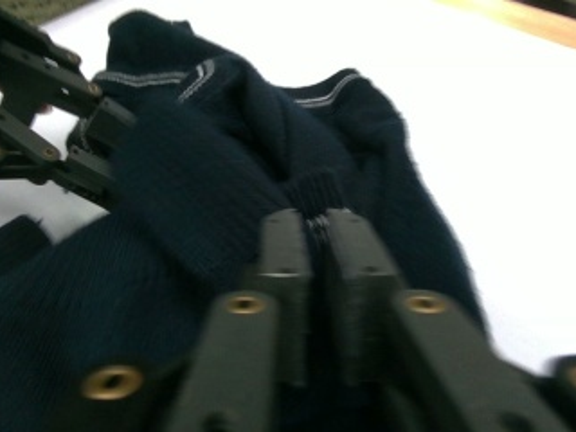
Which is farther away in this picture, pixel 548,351 or pixel 380,258?
=> Pixel 548,351 is further away.
Which is closest to the camera between pixel 44,240 and pixel 535,51?
=> Going with pixel 44,240.
How much is the distance from pixel 517,222 to pixel 44,240? Give it in cm.
=> They're about 27.5 cm apart.
What's the camera depth reading for pixel 422,107? Give it in cm.
=> Roughly 29.7 cm.
How far away from the viewer does pixel 274,36 sit? Give it in cm.
=> Depth: 35.6 cm.
Depth reading at pixel 517,222? Give it in cm.
=> 23.4 cm, roughly.
